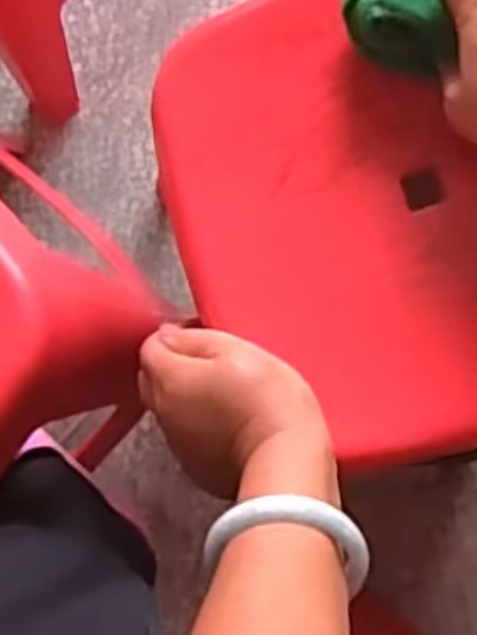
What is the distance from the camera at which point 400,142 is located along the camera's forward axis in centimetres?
55.5

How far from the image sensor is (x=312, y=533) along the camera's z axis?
0.441m

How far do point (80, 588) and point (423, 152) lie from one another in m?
0.301

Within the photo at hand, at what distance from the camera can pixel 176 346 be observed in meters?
0.545

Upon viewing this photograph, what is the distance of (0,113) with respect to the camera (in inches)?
40.52

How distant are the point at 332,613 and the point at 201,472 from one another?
139 millimetres

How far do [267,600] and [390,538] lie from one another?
24.10 inches

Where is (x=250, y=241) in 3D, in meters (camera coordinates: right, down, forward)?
(0.007, -0.045, 0.559)

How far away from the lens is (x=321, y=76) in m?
0.555

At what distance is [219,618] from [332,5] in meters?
0.345

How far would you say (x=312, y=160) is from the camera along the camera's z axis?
55.9 centimetres

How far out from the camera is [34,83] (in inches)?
36.99

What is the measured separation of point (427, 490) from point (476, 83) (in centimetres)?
59.1

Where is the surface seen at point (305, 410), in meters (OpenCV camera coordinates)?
(0.035, 0.047, 0.511)

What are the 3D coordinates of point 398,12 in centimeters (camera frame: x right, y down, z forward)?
(8.6, -16.4, 50.6)

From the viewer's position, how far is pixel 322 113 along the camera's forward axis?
557 mm

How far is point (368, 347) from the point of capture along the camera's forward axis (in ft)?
1.846
